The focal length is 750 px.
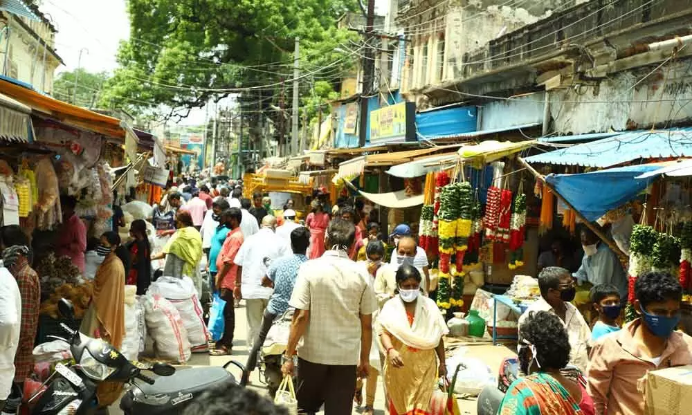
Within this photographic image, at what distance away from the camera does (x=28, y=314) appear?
573 centimetres

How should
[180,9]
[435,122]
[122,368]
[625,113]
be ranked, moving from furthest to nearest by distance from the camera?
[180,9] → [435,122] → [625,113] → [122,368]

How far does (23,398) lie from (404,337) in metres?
2.98

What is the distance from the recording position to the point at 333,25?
39281 mm

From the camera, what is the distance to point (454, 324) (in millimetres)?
10984

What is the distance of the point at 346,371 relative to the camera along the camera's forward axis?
538 centimetres

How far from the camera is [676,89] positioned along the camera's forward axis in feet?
32.8

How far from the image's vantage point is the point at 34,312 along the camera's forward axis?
5.79 m

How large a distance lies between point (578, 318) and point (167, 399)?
2.87m

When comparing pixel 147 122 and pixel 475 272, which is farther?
pixel 147 122

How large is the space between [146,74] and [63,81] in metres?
31.5

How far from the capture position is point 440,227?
10531 mm

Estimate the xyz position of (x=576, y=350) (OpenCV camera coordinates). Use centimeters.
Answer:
(164, 102, 534)

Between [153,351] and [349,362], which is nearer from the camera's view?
[349,362]

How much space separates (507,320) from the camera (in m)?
10.7

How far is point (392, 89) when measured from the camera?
25297mm

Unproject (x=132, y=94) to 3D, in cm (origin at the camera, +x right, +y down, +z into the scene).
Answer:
(-1021, -541, 3591)

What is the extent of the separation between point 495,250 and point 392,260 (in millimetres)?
3503

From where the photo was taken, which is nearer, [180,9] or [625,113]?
[625,113]

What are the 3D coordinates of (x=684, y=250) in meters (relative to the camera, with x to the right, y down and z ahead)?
(3.00, 0.38, 6.64)

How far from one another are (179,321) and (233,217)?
148 centimetres

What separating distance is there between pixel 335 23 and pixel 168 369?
3716cm

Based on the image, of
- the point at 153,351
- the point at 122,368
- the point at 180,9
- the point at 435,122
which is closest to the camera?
the point at 122,368
